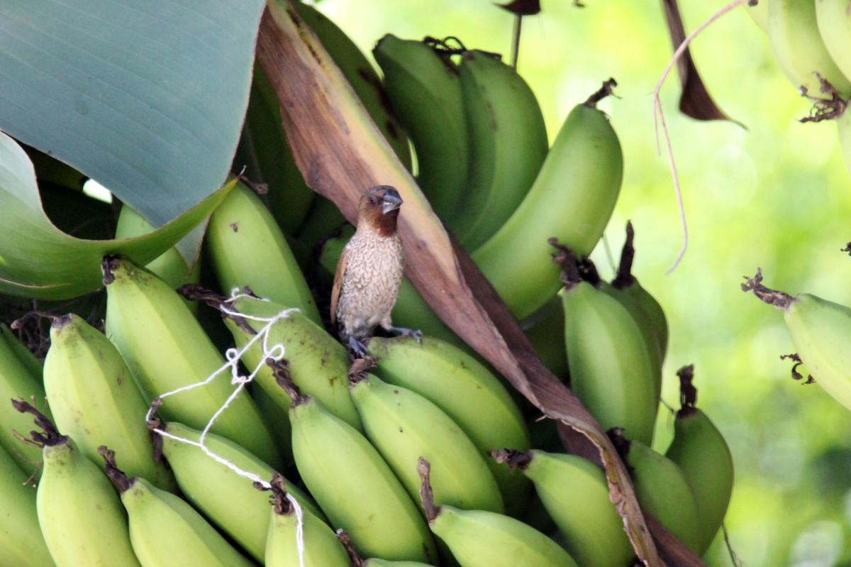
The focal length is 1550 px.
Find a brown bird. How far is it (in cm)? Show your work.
Pixel: (370, 272)
Edges: (357, 353), (384, 184)
Span in the image = sqrt((384 - 357)^2 + (353 - 184)^2) = 171 px
Physical span: about 9.5 cm
Distance from the camera = focal length * physical span / span in the image = 1550 * 9.5 / 171 = 86.1 cm
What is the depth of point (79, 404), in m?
0.759
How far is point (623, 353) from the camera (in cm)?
86.2
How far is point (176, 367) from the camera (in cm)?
78.4
